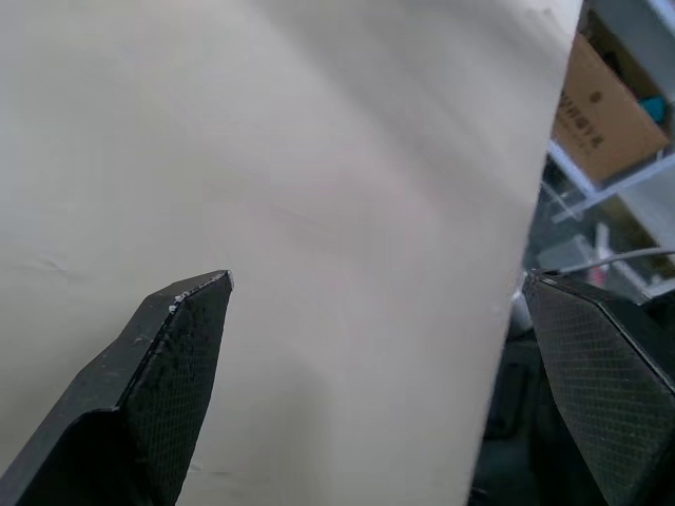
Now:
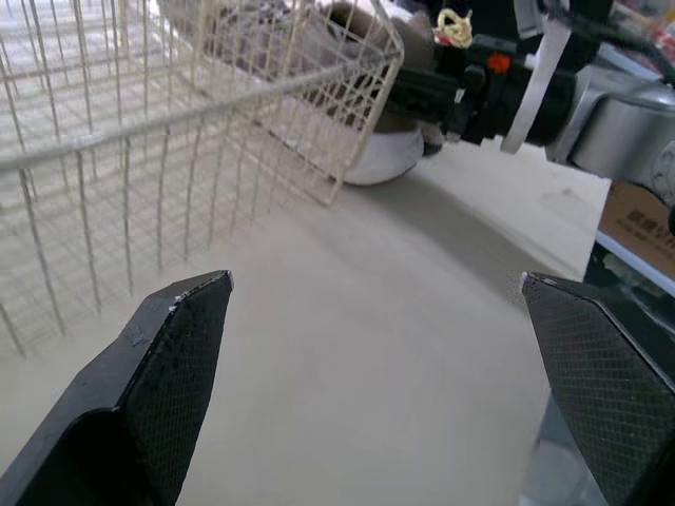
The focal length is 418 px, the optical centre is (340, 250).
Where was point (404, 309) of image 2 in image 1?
[428, 93]
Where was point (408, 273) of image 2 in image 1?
[427, 58]
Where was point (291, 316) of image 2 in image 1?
[324, 77]
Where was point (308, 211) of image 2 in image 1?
out of view
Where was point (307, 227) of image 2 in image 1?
out of view
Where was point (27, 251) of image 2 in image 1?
out of view
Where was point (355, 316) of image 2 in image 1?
[386, 91]
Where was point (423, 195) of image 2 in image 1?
out of view
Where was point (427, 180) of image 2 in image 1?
out of view
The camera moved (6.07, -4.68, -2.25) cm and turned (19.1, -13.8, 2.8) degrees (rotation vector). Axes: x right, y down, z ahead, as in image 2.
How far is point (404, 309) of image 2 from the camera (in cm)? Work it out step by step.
Same point in image 1: (428, 93)
Lens distortion: small
Corrected for the turn = (428, 93) rotated by (-19.1, 13.8, -2.8) degrees = (527, 227)
Parallax in x = 527 − 404 = 123 px
Pixels from centre = 527 − 340 = 187 px
Depth = (focal length × move right − pixels from centre × move ahead) ÷ parallax = (418 × 6.07 − 187 × (-2.25)) ÷ 123 = (2537.26 − (-420.75)) ÷ 123 = 2958.01 ÷ 123 = 24.0 cm
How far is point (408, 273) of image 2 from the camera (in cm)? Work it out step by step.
Same point in image 1: (427, 58)
Lens distortion: small
Corrected for the turn = (427, 58) rotated by (-19.1, 13.8, -2.8) degrees = (520, 195)
Parallax in x = 520 − 408 = 112 px
Pixels from centre = 520 − 340 = 180 px
Depth = (focal length × move right − pixels from centre × move ahead) ÷ parallax = (418 × 6.07 − 180 × (-2.25)) ÷ 112 = (2537.26 − (-405)) ÷ 112 = 2942.26 ÷ 112 = 26.3 cm
